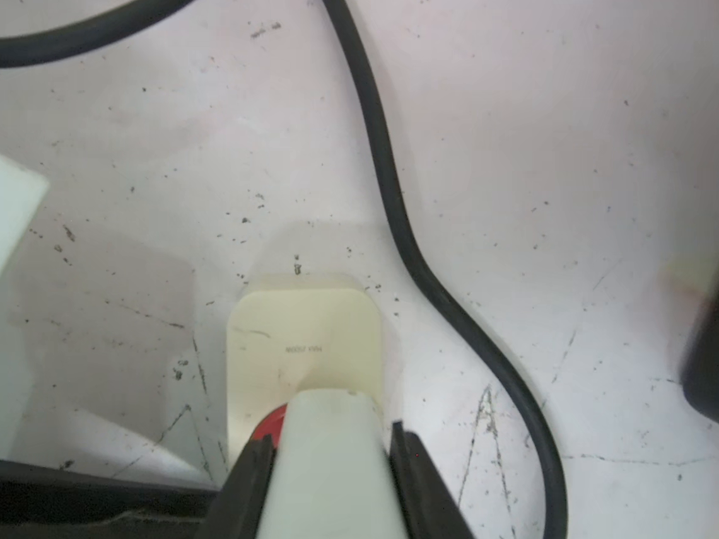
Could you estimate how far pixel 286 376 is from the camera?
0.409 feet

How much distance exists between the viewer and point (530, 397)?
0.17 meters

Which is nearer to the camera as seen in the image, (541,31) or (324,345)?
(324,345)

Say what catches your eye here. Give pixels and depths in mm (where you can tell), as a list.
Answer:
- white plug (327, 503): 72 mm
- black cable (387, 162)
- end red outlet (271, 424)

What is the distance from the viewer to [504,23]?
0.15 meters

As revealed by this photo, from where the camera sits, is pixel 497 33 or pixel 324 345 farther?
pixel 497 33

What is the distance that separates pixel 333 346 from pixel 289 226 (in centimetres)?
4.5

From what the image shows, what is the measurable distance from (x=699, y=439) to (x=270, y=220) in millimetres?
182

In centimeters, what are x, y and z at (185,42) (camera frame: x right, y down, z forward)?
(-6.1, -7.4, 13.6)

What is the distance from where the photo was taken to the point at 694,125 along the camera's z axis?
171 mm

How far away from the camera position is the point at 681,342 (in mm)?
178

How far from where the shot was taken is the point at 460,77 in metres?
0.15

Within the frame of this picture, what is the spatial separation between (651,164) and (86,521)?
0.22 metres

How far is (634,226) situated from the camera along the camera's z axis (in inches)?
6.71

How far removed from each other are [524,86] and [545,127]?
0.02 meters

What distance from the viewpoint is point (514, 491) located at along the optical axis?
17.2 centimetres

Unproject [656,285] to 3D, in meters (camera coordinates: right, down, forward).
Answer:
(0.113, 0.004, 0.174)

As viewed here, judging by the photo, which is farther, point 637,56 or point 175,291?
point 637,56
